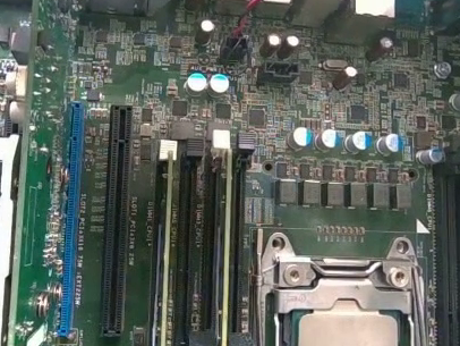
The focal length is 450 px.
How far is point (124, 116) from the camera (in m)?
0.181
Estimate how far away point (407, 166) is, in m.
0.200
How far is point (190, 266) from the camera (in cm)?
18.2
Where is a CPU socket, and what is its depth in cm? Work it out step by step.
Position in the image: (346, 322)
Edge pixels: (257, 318), (425, 324)
Span in pixels = sqrt((425 - 257)^2 + (324 - 318)^2) = 168 px
Physical span ≈ 7.4 cm
Distance = focal length * physical span / span in pixels = 450 * 7.4 / 168 = 19.8 cm
